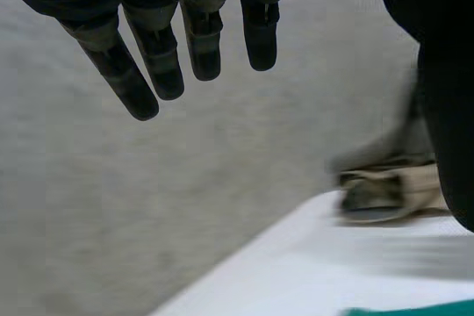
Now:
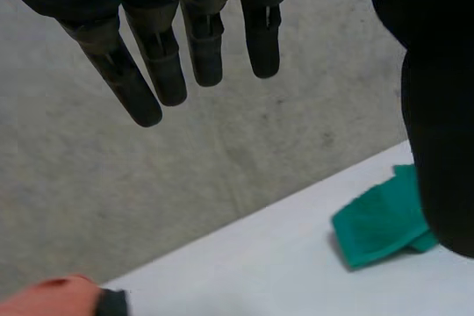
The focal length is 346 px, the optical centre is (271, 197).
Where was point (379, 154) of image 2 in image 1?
[227, 259]
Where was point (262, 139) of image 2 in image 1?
[85, 276]
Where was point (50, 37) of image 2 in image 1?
out of view
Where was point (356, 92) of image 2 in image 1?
[191, 205]
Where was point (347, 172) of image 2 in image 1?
[192, 289]
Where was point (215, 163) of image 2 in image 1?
out of view
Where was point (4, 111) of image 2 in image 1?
out of view
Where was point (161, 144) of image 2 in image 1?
out of view
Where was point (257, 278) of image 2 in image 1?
out of view
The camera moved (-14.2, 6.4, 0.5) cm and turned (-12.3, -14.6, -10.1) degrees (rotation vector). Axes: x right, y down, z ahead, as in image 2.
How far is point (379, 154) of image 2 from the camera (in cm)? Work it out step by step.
Same point in image 1: (227, 259)
Lens distortion: small
With the camera's turn undone = (227, 259) rotated by (12.3, 14.6, 10.1) degrees = (312, 183)
Shift in x = 312 - 379 = -67 px
Pixels from centre = 312 - 271 = 41 px
Depth = (focal length * move right - pixels from centre * move ahead) / shift = (346 * (-14.2) - 41 * 0.5) / (-67) = (-4913.2 - 20.5) / (-67) = -4933.7 / (-67) = 73.6 cm
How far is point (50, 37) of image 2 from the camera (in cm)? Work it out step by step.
Same point in image 1: out of view, so can't triangulate
Estimated depth: about 46.2 cm
